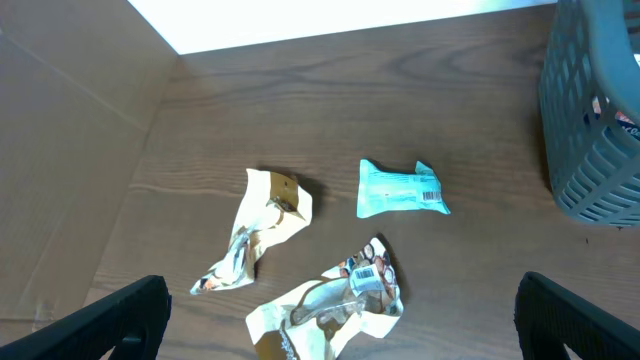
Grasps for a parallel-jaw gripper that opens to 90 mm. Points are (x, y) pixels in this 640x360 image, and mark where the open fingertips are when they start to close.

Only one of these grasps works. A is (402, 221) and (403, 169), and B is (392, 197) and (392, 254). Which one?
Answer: A

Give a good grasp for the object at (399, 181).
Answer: [[385, 214], [414, 161]]

